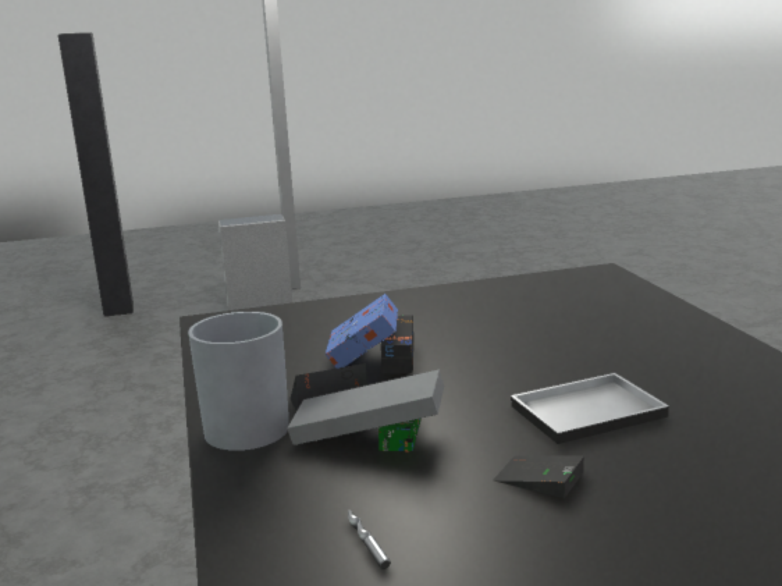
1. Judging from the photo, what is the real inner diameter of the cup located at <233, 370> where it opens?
9 centimetres
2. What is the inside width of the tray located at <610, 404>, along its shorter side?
10 centimetres
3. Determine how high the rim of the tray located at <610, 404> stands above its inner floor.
1 centimetre
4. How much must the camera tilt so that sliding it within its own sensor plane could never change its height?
72 deg
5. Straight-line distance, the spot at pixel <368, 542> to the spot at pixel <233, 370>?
25 centimetres
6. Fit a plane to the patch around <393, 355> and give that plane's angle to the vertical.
0 deg
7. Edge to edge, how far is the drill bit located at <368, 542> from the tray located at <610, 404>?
24 centimetres
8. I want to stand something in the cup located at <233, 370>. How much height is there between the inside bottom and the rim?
12 centimetres
